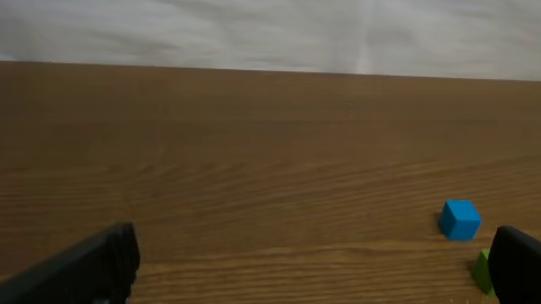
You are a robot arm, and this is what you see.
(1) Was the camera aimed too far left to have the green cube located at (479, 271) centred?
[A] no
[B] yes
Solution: B
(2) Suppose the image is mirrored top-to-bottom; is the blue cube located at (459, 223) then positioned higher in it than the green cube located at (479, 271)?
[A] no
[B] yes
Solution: A
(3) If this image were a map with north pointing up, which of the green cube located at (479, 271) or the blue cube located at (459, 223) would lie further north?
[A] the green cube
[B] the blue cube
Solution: B
